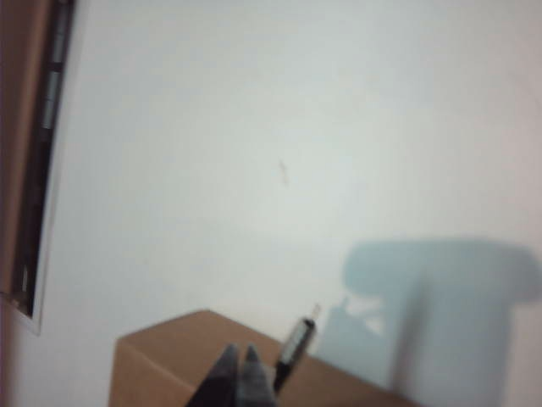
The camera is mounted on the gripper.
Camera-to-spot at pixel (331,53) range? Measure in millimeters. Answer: 211
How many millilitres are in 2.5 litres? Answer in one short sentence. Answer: There are 2500 millilitres in 2.5 litres.
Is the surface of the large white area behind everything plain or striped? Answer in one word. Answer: Plain
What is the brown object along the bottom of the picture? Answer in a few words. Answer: A brown box
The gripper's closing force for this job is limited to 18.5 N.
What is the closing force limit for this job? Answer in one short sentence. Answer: The closing force limit is 18.5 N.
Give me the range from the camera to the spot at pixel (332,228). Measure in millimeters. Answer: 207
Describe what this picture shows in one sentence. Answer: A blurry, tilted view shows a brown box with a dark, pen-like object at the bottom, in front of a pale wall with a bluish shadow on it.
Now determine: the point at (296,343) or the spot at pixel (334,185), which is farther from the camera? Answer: spot at pixel (334,185)
